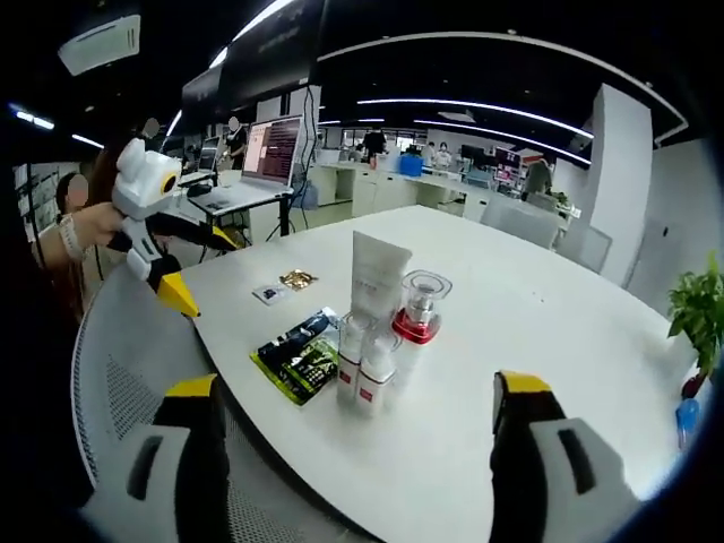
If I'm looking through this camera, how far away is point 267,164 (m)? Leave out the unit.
0.692
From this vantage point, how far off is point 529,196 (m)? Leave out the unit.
2.697
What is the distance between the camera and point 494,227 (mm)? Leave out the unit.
1096
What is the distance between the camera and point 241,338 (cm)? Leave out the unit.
32.1
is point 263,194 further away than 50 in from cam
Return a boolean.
false
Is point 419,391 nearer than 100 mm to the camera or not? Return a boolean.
false
